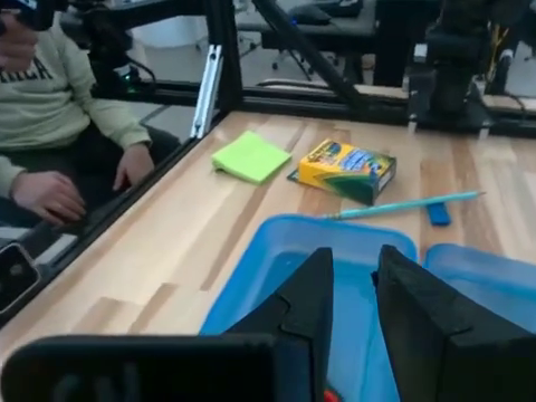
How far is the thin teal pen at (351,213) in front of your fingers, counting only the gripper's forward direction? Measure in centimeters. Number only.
26.9
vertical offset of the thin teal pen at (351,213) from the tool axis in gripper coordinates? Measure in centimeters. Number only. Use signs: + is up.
-9.3
